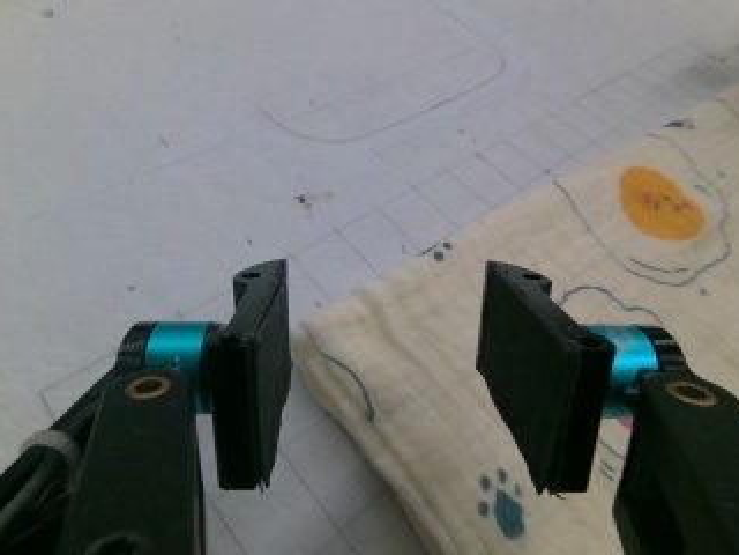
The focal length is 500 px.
| point-to-point distance the point at [398, 72]–the point at [192, 250] (centimetres) | 14.3 |
| point-to-point distance the point at [633, 512]–the point at [728, 410] (centimetres) | 1.8 |
| point-to-point distance the point at [102, 227]–the point at [638, 213] (centimetres) | 19.8 |
| camera range to the point at [633, 512] (centimetres) | 7.0 |
